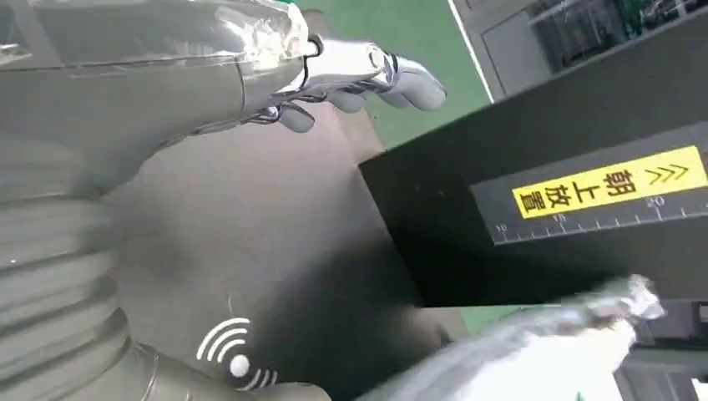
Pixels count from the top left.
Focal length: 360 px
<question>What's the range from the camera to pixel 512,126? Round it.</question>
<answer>roughly 22 cm</answer>
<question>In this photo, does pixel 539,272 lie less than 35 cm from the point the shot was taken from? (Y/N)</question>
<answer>Y</answer>
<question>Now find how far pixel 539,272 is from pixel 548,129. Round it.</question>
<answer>roughly 10 cm</answer>
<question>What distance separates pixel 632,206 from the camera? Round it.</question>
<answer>roughly 19 cm</answer>
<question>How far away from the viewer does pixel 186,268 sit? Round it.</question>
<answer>roughly 20 cm</answer>
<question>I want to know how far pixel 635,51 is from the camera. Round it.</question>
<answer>roughly 17 cm</answer>
